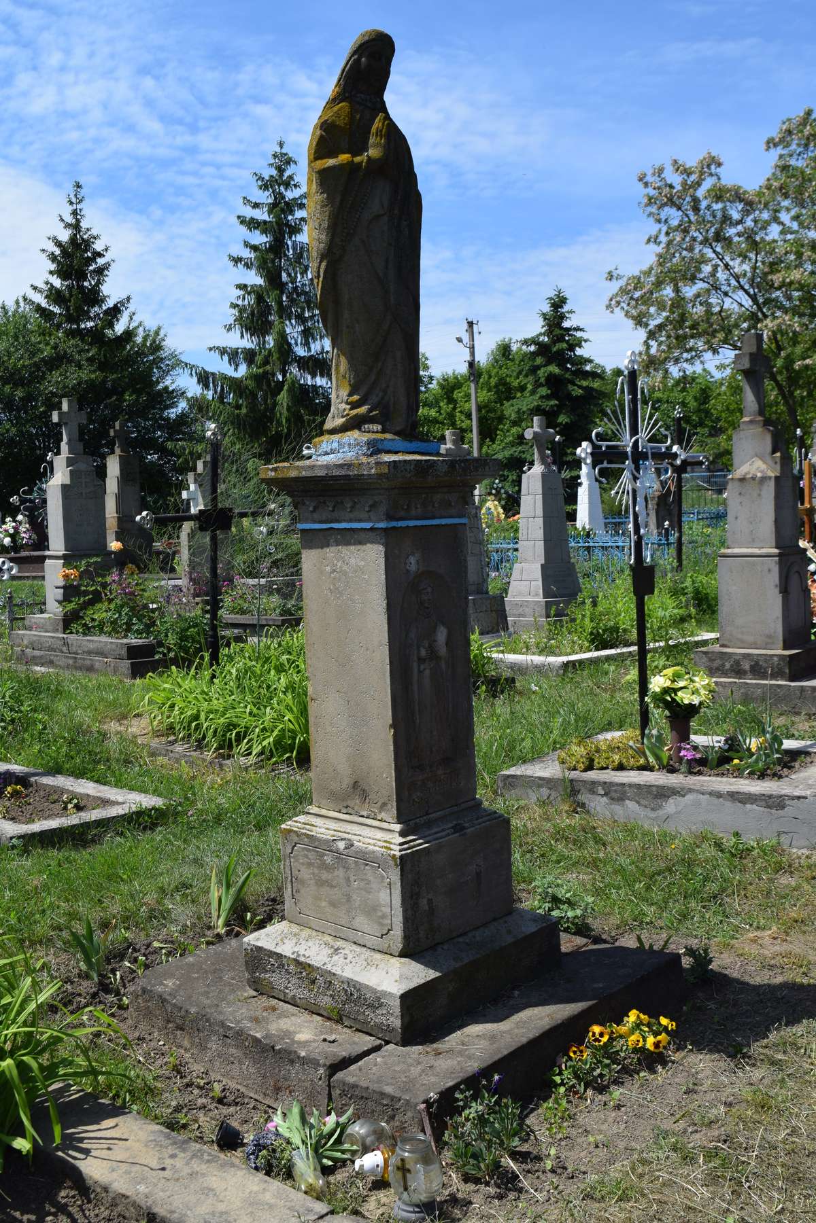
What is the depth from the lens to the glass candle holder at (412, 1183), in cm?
285.0
